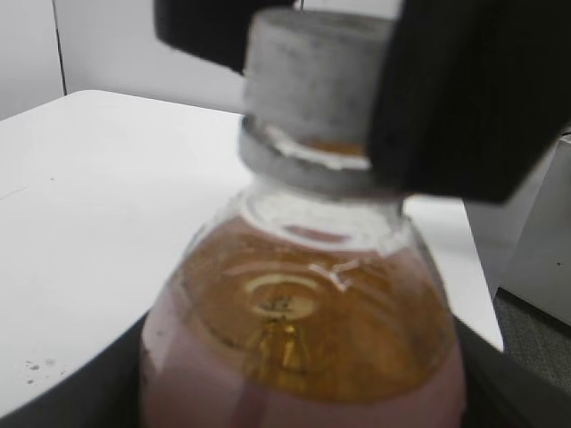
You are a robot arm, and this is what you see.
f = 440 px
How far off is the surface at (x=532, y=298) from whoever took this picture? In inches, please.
45
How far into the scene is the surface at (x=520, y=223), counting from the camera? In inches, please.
26
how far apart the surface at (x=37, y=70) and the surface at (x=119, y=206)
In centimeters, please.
39
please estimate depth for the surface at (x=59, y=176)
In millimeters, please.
437
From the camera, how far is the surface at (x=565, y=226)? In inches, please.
41
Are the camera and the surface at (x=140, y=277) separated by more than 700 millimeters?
no
